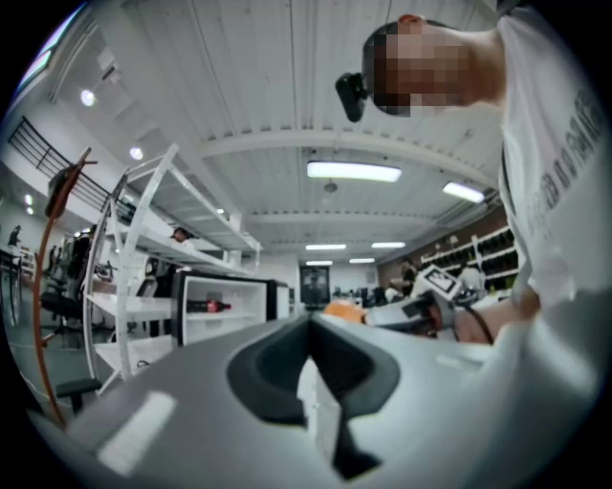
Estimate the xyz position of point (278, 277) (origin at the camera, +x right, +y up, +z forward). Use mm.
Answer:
(-1034, -1223, 5158)

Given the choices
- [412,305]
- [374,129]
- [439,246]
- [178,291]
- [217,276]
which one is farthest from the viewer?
[439,246]

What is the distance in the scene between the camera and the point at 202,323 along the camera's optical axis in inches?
22.89

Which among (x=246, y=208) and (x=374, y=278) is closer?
(x=246, y=208)

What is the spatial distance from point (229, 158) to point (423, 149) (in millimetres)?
2685

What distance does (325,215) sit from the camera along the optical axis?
3240 mm

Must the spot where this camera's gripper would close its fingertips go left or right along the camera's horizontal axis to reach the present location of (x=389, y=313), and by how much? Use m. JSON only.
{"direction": "right", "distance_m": 0.099}

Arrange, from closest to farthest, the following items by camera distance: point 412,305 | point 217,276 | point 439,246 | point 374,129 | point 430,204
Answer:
point 412,305 < point 217,276 < point 374,129 < point 430,204 < point 439,246

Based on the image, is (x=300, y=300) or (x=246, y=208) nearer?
(x=246, y=208)

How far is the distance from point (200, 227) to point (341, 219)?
9.028ft

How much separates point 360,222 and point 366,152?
205.3 centimetres

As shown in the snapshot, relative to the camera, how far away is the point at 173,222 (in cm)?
121.5

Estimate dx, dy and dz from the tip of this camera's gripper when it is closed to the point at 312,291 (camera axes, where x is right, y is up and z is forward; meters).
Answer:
(0.191, -1.730, 5.118)

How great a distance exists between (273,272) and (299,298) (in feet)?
4.509

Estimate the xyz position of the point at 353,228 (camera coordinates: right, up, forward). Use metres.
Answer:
(1.291, 0.434, 3.884)

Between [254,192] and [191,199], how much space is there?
1.659 m

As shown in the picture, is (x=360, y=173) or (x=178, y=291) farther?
(x=360, y=173)

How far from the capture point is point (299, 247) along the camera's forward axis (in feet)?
15.768

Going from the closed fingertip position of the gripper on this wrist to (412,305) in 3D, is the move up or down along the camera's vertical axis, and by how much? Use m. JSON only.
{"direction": "down", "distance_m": 0.032}

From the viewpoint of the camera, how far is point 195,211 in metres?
1.124

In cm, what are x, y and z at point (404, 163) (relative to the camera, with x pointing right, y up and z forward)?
(149.3, 123.1, 177.7)

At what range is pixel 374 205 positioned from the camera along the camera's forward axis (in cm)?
294.6

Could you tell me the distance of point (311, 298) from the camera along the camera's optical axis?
204.06 inches

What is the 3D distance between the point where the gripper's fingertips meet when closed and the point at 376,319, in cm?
10.2

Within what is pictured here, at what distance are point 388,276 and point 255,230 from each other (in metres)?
5.238

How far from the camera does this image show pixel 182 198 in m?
0.907

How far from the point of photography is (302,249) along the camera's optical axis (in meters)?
5.066
